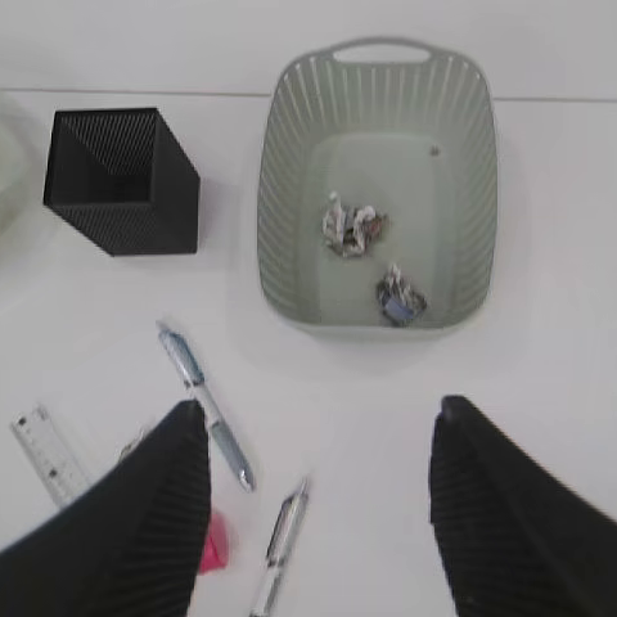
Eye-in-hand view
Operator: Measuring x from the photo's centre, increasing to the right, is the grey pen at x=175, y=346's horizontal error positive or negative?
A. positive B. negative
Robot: B
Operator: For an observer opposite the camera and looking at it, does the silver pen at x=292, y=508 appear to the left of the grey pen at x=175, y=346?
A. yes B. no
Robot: A
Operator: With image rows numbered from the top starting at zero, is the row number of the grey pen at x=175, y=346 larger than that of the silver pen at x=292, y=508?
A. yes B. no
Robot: B
